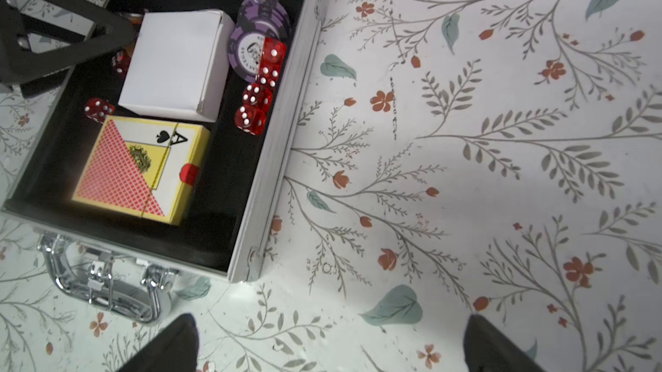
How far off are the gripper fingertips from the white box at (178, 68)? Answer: 7.9 inches.
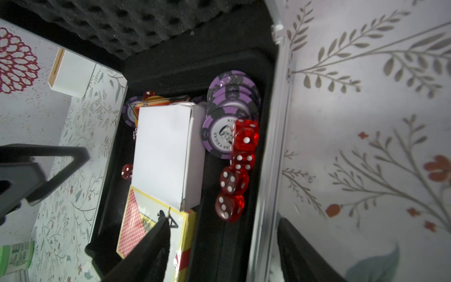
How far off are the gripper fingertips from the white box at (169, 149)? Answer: 2.9 inches.
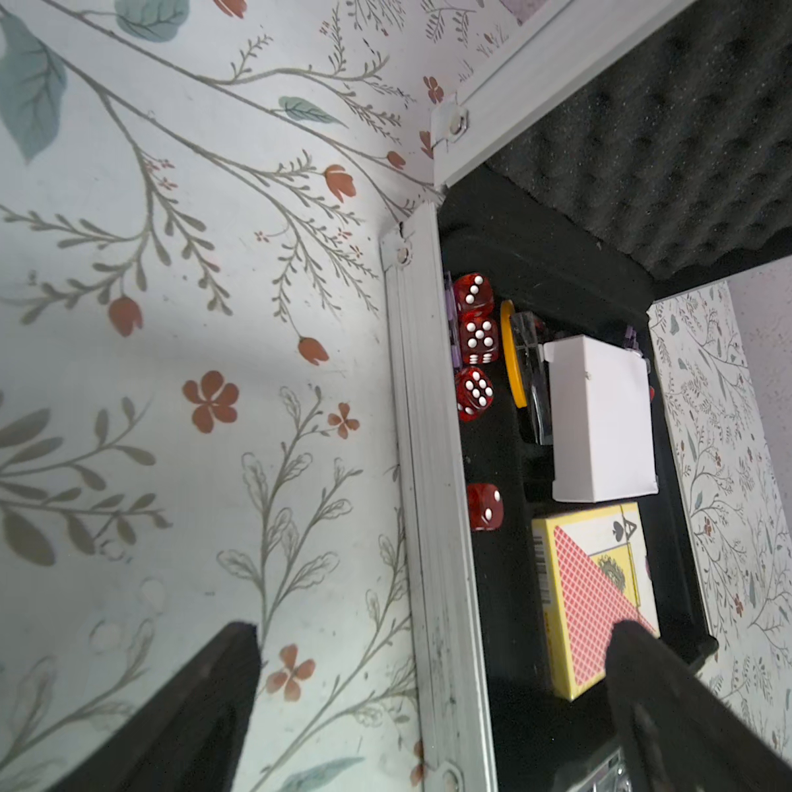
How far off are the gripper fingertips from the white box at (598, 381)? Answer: 5.8 inches.
